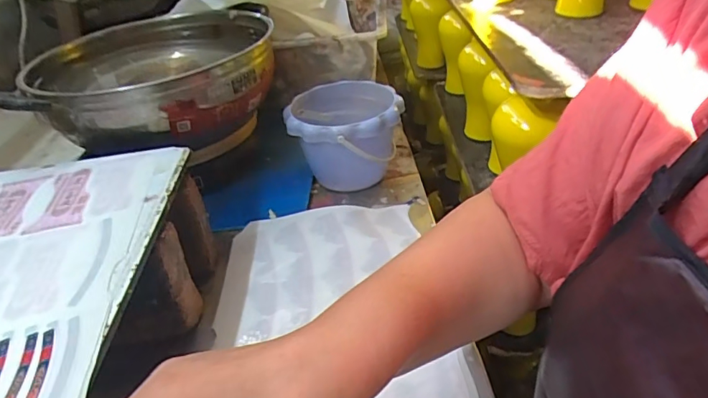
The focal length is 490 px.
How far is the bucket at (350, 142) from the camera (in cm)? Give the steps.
Edge pixels: (283, 110), (404, 110)
Physical size ≈ 17.2 cm
Apparent size = 404 − 283 = 121 px
Distance from the camera = focal length × physical size ÷ apparent size = 490 × 17.2 ÷ 121 = 69.7 cm
